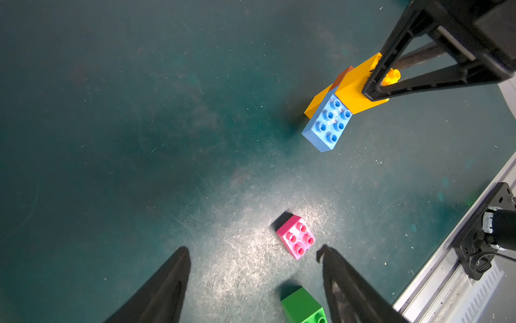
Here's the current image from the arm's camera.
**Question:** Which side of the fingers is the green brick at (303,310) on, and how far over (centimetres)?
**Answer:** Right: 4.9 centimetres

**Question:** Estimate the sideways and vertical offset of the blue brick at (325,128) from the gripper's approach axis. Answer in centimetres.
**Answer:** Right: 6.8 centimetres, up: 3.1 centimetres

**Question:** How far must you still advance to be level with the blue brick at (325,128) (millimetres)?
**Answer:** About 109 millimetres

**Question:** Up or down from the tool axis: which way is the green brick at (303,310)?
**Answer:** Down

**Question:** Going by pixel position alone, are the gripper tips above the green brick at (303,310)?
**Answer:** Yes

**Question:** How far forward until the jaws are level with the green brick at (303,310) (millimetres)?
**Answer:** About 37 millimetres

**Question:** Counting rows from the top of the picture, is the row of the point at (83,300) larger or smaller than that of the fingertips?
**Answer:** Larger

